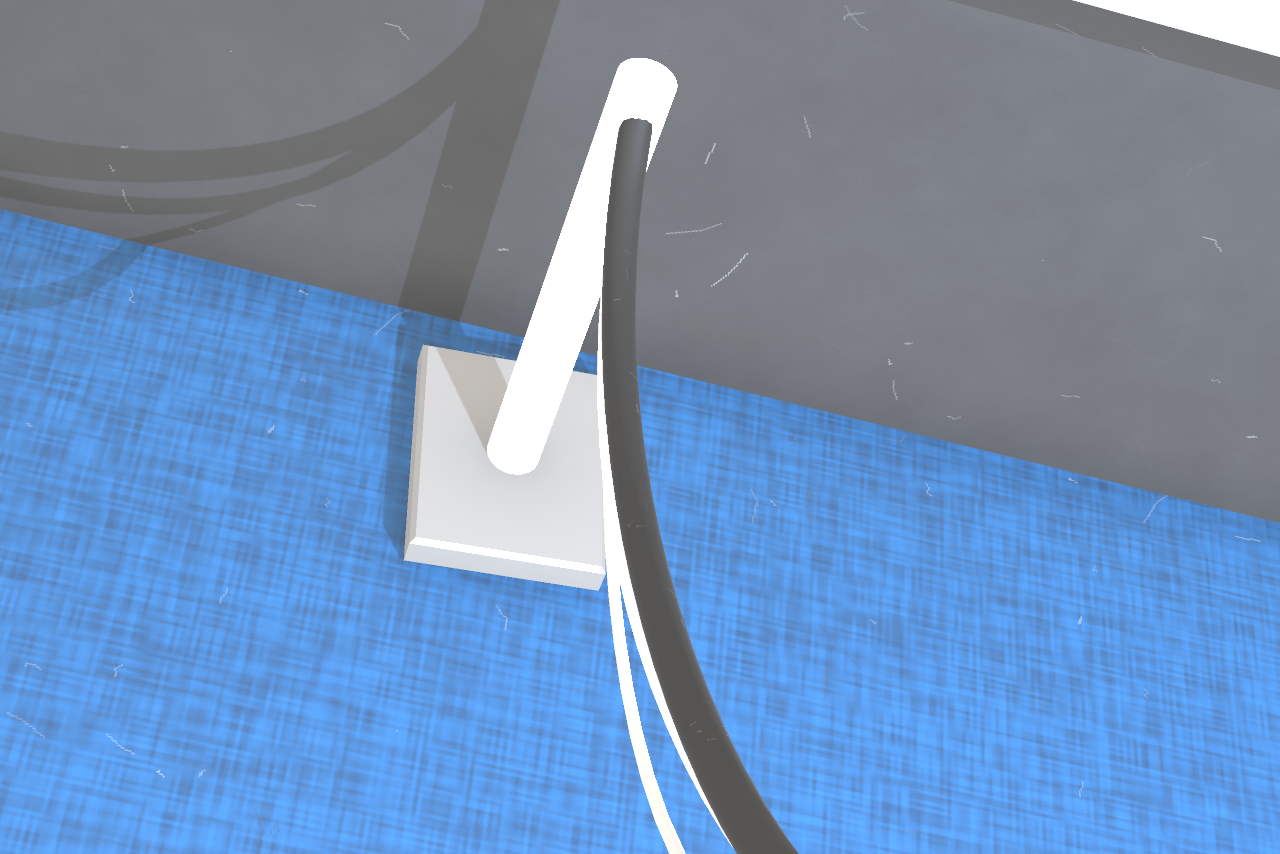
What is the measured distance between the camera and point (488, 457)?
0.994m

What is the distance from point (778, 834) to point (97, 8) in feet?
1.718

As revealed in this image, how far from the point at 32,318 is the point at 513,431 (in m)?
0.199

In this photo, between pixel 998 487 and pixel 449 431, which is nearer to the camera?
pixel 449 431

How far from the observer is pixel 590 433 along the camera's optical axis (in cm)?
101.6

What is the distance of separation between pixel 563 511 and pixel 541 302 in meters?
0.099

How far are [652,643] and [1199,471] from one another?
48.2 centimetres

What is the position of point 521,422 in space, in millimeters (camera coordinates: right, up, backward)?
(-46, 2, -968)

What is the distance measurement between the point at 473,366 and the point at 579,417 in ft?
0.158

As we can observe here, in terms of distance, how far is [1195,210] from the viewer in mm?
977

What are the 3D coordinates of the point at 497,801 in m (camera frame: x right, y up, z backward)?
(-0.052, -0.136, -0.910)

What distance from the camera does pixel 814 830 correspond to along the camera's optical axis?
0.939 meters

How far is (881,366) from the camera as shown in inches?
41.59

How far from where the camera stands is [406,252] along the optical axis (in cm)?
102.9

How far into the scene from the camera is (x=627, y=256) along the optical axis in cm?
83.6

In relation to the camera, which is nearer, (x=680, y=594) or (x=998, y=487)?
(x=680, y=594)

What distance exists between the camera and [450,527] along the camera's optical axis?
0.966 m

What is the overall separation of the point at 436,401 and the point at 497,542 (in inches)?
2.82

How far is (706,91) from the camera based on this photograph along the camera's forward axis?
95.2 cm

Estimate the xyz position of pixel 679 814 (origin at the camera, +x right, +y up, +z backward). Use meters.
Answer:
(0.015, -0.144, -0.928)
